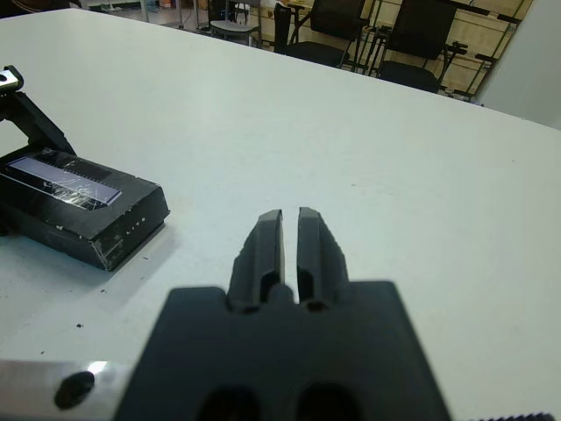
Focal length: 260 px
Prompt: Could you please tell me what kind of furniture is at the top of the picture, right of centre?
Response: Black chairs

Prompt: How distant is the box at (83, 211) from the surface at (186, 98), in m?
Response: approximately 0.245 m

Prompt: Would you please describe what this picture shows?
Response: A dark two-fingered gripper reaches over a mostly empty white table, with a black box-shaped device on the left and dark chairs in the background.

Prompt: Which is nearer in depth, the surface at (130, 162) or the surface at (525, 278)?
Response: the surface at (525, 278)

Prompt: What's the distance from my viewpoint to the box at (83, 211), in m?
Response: approximately 0.151 m

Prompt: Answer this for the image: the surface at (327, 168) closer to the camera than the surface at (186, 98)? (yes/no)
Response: yes

